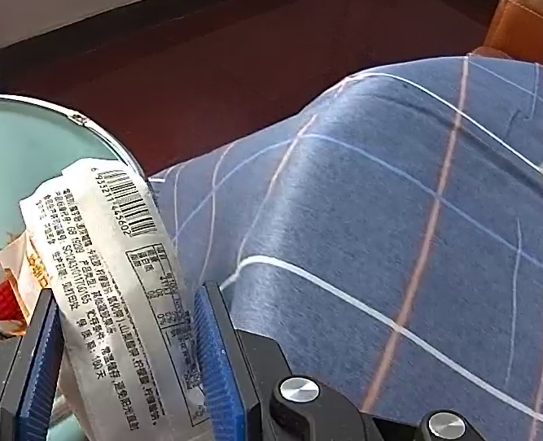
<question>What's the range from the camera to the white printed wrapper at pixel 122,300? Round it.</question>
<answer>approximately 4 in</answer>
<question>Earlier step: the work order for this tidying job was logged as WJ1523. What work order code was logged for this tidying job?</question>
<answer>WJ1523</answer>
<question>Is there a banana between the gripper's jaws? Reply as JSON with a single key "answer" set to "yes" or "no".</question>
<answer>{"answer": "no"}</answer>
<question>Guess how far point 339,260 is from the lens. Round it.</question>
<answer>approximately 9 in</answer>
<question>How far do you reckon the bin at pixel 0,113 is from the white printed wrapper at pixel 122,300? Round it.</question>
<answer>approximately 9 in</answer>
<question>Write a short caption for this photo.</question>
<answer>Gripper holding a printed wrapper by a round container</answer>
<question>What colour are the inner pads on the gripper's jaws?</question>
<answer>Blue</answer>
